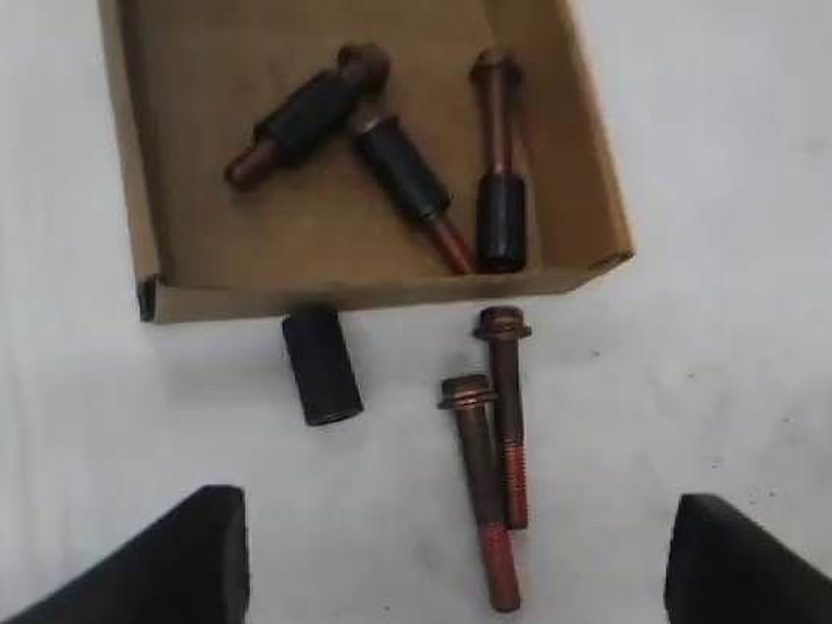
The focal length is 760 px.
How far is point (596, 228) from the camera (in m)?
0.262
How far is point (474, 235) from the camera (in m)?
0.279
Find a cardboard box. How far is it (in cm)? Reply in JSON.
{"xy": [376, 289], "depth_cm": 22.7}
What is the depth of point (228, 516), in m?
0.107
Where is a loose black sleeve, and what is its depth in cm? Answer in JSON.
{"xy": [323, 365], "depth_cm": 23.2}
